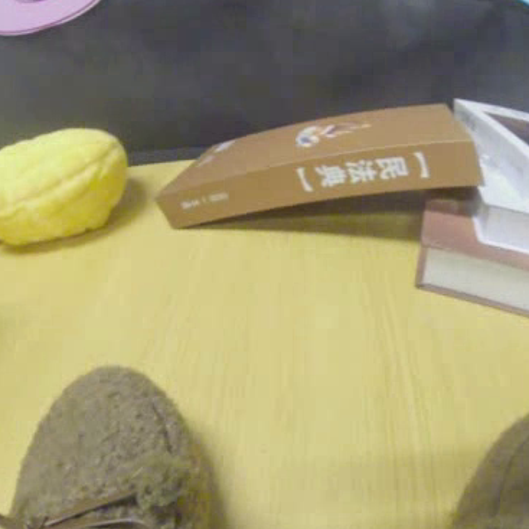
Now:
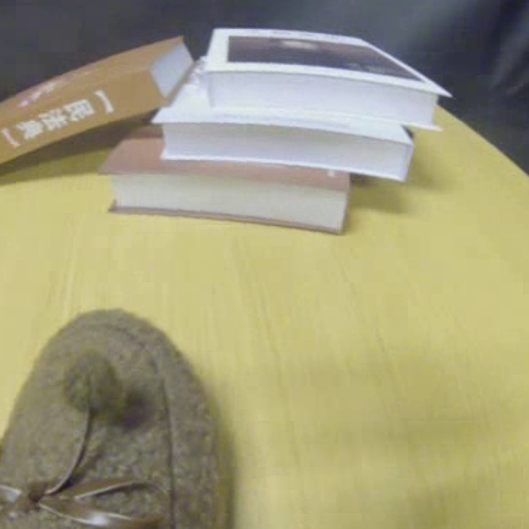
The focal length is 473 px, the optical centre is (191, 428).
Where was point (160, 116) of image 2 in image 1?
[483, 195]
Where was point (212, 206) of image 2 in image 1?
[523, 301]
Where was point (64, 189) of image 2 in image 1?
[356, 249]
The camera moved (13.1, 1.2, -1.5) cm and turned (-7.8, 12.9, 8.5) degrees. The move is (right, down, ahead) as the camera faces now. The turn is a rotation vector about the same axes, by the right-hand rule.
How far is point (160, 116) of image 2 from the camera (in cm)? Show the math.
In image 1: (483, 195)
Lens distortion: too large to triangulate
Depth by eye ≈ 25.8 cm
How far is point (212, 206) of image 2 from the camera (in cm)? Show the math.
In image 1: (523, 301)
Lens distortion: too large to triangulate
Depth by eye ≈ 29.2 cm
